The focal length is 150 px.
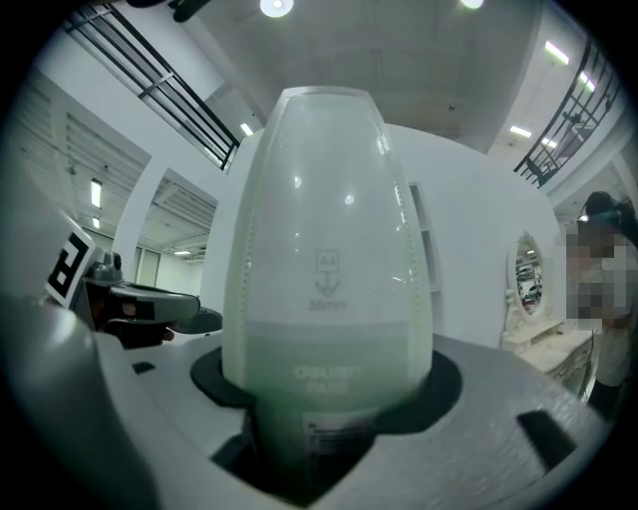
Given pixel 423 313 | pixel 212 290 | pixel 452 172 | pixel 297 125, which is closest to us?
pixel 423 313

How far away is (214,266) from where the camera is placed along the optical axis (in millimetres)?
1433

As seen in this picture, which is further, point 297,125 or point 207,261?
point 207,261

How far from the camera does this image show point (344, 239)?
0.070 m

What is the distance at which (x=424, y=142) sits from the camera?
1067mm

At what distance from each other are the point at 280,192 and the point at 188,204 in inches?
109.83

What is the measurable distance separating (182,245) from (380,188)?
5.529m

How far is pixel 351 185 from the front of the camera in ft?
0.254

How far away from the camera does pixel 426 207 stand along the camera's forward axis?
2.347 feet

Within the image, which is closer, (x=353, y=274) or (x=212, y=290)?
(x=353, y=274)

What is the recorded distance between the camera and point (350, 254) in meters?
0.068

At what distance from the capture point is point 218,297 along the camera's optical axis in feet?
4.285

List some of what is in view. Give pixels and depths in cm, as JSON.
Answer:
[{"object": "pale green file box", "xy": [325, 248], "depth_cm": 6.9}]

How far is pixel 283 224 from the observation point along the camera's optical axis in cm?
7.1

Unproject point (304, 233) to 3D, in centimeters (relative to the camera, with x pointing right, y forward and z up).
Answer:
(-0.7, 7.1, 0.9)

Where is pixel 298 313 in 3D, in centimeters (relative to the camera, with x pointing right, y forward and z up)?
(-0.9, 6.1, -2.6)

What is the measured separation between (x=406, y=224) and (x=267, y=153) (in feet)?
0.296

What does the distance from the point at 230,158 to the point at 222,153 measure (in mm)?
157
